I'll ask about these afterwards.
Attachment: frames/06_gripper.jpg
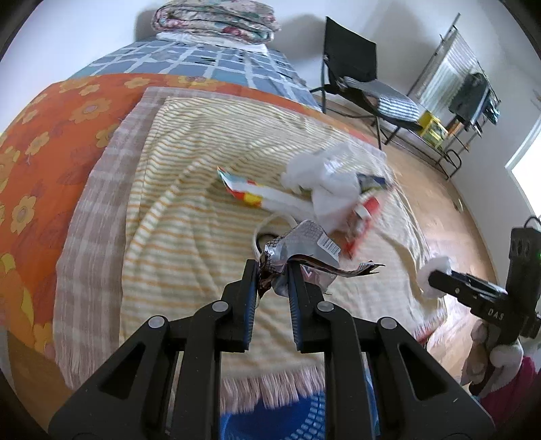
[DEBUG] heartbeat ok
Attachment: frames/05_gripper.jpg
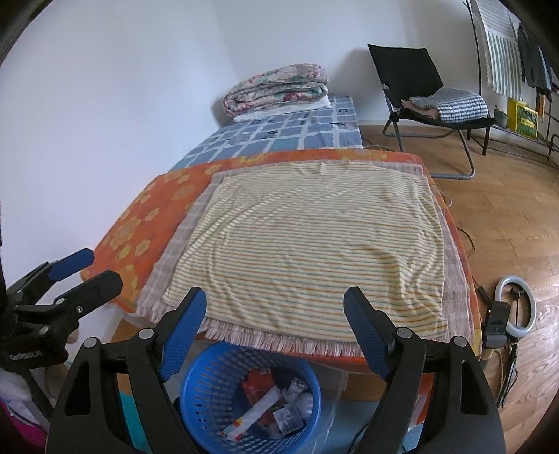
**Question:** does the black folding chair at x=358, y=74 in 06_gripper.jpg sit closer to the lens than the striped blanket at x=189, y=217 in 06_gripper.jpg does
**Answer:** no

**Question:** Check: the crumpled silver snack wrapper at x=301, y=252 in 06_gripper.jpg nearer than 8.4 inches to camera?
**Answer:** yes

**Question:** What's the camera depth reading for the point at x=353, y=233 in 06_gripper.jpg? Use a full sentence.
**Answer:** The picture puts the point at x=353, y=233 in 06_gripper.jpg at a depth of 8.7 inches.

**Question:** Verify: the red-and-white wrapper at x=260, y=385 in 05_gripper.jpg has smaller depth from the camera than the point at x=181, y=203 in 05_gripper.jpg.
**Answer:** yes

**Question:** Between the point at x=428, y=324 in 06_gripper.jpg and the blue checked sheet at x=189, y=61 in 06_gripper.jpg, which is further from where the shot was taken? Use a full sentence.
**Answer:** Depth comparison of the blue checked sheet at x=189, y=61 in 06_gripper.jpg and the point at x=428, y=324 in 06_gripper.jpg: the farther is the blue checked sheet at x=189, y=61 in 06_gripper.jpg.

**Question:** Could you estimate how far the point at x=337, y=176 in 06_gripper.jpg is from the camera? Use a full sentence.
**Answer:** Relative to the camera, the point at x=337, y=176 in 06_gripper.jpg sits at a depth of 10.8 inches.

